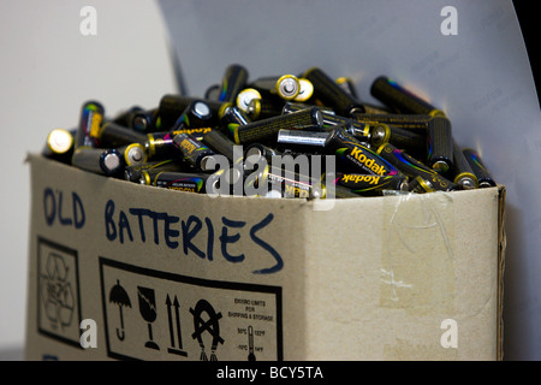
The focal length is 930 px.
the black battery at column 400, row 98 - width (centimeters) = 1.4
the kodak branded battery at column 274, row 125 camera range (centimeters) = 52.5
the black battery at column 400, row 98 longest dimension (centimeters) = 4.9
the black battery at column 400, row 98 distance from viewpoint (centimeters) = 57.2
